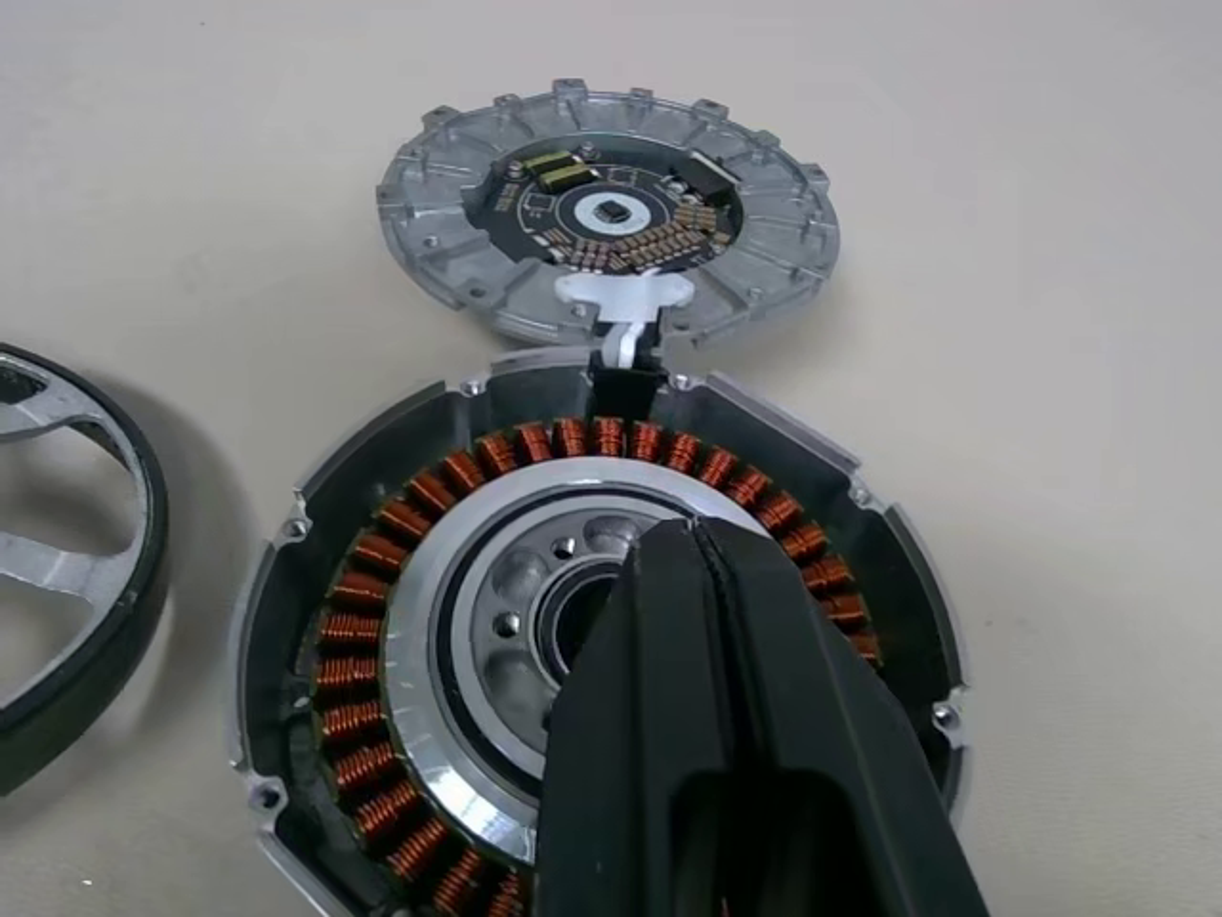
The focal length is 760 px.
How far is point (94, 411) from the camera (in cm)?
12.1
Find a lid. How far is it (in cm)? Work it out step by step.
Pixel: (520, 201)
Edges: (378, 196), (836, 234)
Size in the image = sqrt((836 - 378)**2 + (234 - 196)**2) = 460 px
Actual size ~ 9.0 cm
Distance from the camera = focal length * actual size / size in the image = 760 * 9.0 / 460 = 14.9 cm
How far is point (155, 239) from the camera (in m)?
0.161
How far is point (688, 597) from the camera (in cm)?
7.4
